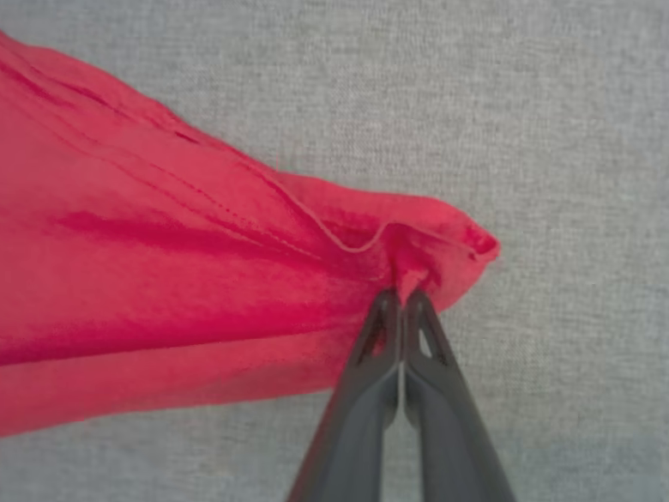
Q: How far off is the surface at <102, 58> from whoever took this picture in cm? Round it. Return JSON.
A: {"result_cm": 15}
Q: Not the pixel distance, the real one: how far is the surface at <153, 118> from the surface at <629, 351> in cm? Round it. Return JSON.
A: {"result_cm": 17}
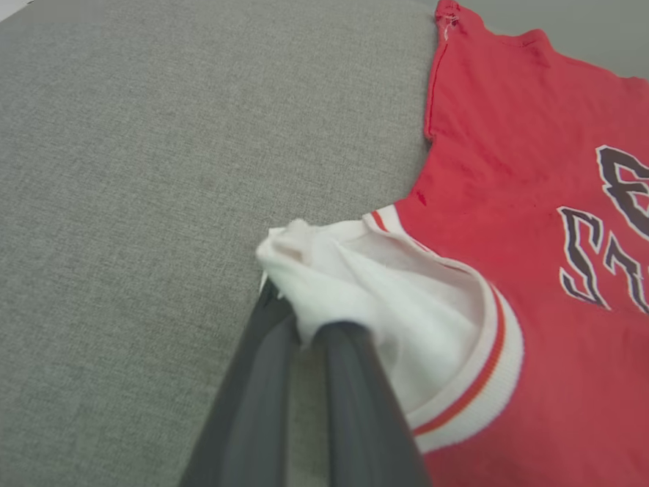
Q: How far off is the surface at <575, 284> from whoever took this picture in cm? Round it. Return JSON.
A: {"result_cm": 19}
Q: Not the pixel distance, the real one: how far is the surface at <192, 51> from the surface at <163, 48> in cm? Round it. Return JSON.
A: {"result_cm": 2}
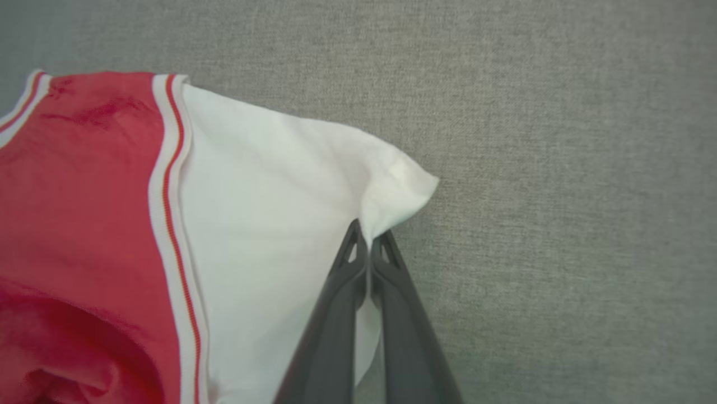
Q: How far off is the surface at <70, 82> from whoever took this picture in cm? Round it. Return JSON.
A: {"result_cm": 14}
Q: Not the pixel distance, the real one: how far is the surface at <194, 182> from the surface at <211, 168> in cm? Round it. Return JSON.
A: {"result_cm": 1}
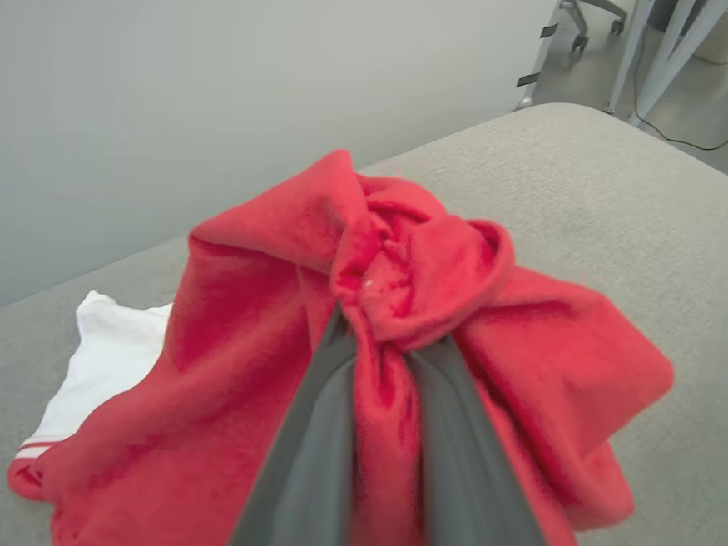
Q: How far off is the surface at <330, 111> from whoever took this picture in cm? Round it. Return JSON.
A: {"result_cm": 59}
Q: Not the pixel distance, the real one: how far is the surface at <339, 137> from the surface at <330, 111> in cm? Round it. Return JSON.
A: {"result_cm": 5}
